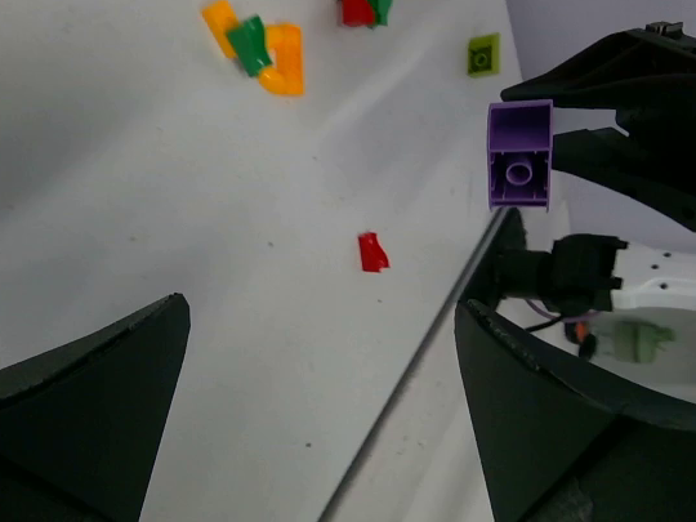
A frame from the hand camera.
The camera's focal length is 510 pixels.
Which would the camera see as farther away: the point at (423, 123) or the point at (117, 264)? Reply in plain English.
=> The point at (423, 123), by depth.
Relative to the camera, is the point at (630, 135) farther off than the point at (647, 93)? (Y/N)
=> Y
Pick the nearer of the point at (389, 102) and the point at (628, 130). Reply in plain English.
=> That's the point at (628, 130).
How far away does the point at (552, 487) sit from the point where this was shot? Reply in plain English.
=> 0.085 meters.
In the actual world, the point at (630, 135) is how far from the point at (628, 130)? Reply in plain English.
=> Approximately 0.004 meters.
